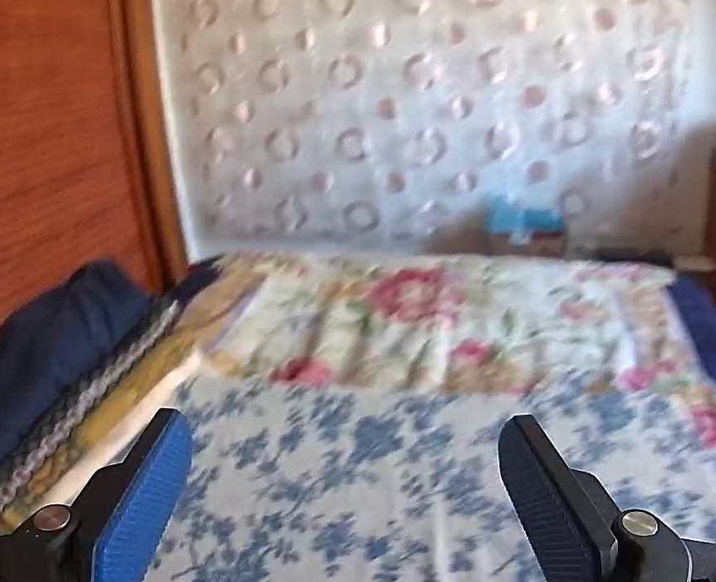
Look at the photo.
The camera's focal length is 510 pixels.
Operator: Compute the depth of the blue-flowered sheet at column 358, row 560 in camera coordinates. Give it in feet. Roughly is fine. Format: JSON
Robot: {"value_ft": 1}
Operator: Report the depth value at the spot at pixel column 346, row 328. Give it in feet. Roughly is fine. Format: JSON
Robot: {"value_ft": 4}
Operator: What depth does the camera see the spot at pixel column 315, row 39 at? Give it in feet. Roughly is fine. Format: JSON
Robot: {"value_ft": 6}
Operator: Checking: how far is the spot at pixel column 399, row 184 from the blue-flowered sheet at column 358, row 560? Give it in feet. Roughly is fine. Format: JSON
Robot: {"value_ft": 6}
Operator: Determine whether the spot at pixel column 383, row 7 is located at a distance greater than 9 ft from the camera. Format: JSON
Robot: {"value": false}
